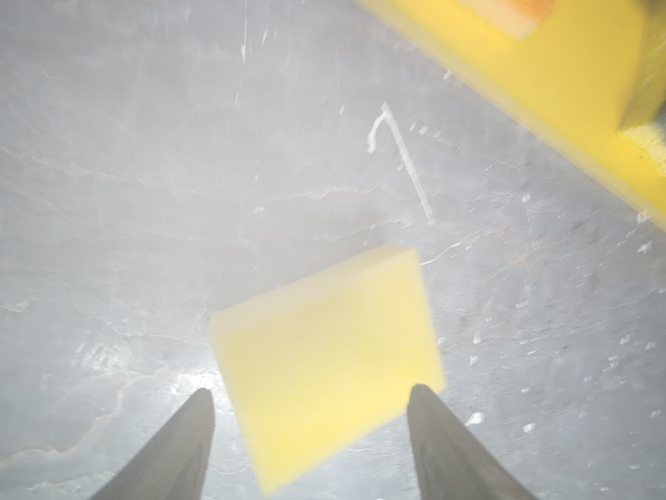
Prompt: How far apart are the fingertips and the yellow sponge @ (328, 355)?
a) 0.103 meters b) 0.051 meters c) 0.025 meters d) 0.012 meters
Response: c) 0.025 meters

